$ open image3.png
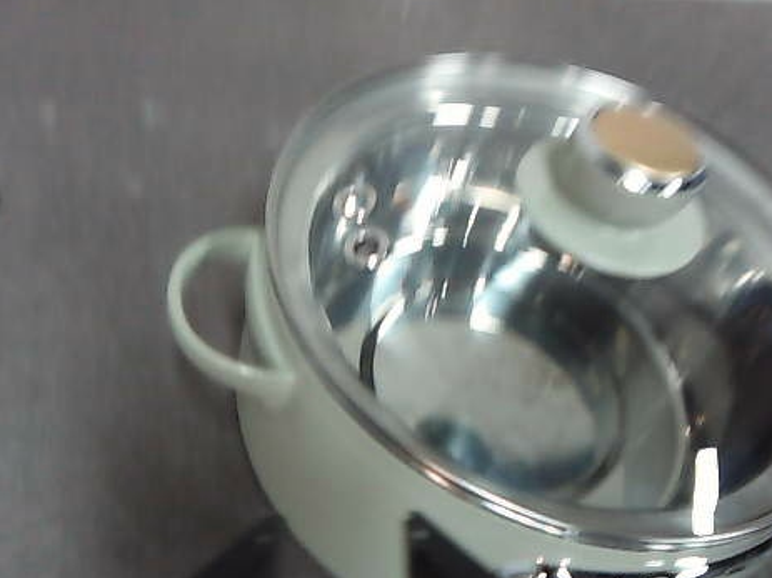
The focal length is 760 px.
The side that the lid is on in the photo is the right.
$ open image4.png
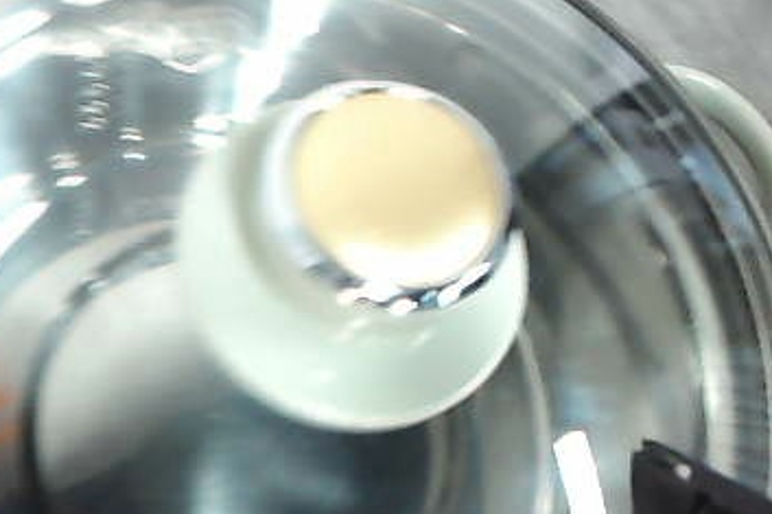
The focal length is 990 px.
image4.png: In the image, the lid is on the left.
